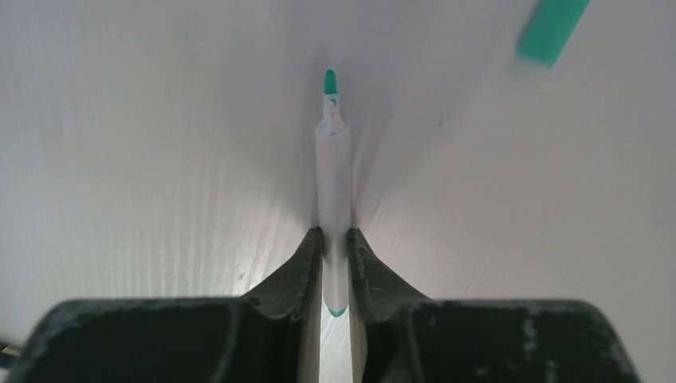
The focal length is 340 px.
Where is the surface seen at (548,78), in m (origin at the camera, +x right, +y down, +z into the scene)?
(0.072, -0.039, 0.117)

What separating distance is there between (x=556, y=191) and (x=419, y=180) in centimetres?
6.0

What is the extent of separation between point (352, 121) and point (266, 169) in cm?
3.7

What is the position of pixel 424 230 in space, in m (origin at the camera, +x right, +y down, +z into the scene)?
(0.037, 0.017, 0.150)

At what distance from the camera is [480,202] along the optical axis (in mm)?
143

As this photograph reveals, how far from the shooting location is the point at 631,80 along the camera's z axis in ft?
0.392

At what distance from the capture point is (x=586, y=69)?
0.382 feet

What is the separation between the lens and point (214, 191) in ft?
0.435

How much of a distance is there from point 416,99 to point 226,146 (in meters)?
0.069

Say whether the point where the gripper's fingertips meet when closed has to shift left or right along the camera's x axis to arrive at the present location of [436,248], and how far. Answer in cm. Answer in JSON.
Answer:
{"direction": "right", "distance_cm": 4.5}

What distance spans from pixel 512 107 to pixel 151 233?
0.490 feet

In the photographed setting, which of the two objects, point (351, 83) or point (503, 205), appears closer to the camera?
point (351, 83)

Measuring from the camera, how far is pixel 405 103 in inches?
4.68

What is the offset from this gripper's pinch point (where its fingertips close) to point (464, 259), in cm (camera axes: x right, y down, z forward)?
(6.0, 1.4, 1.1)

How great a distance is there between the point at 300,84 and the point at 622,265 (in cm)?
17.9

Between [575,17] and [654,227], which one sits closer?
[575,17]

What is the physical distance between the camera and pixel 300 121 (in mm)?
120

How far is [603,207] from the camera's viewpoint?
0.149 meters

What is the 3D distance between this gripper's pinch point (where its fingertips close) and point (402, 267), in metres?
0.037

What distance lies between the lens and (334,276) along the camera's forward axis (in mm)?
153

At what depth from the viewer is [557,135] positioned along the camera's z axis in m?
0.129

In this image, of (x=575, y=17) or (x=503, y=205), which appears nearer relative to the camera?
(x=575, y=17)

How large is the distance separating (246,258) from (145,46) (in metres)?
0.090

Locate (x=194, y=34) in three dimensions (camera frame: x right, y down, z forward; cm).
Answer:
(-4.4, -4.8, 10.4)

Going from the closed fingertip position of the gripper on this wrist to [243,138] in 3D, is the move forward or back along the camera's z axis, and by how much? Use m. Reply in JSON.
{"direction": "back", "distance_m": 0.027}
